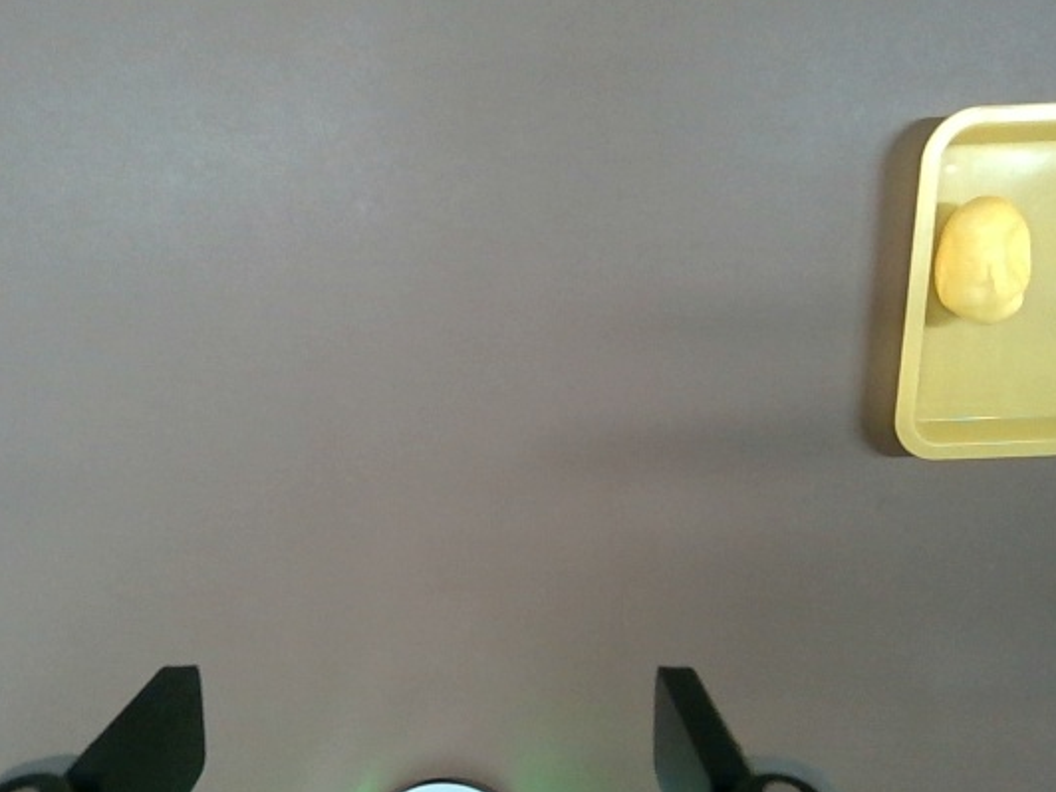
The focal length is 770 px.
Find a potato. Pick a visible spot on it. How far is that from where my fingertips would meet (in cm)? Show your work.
Where the fingertips would meet: pixel (430, 718), depth ≈ 16.4 cm
Potato: pixel (983, 261), depth ≈ 54.5 cm
Ahead = object depth - fingertip depth = 54.5 - 16.4 = 38.1 cm
Right of the fingertips ≈ 37.1 cm
Down from the fingertips ≈ -18.1 cm
Total distance = √(ahead² + right² + down²) = √(38.1² + 37.1² + (-18.1)²) = 56.2 cm
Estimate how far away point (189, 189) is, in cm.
58.2
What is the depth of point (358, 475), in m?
0.635
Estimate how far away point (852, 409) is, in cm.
61.4
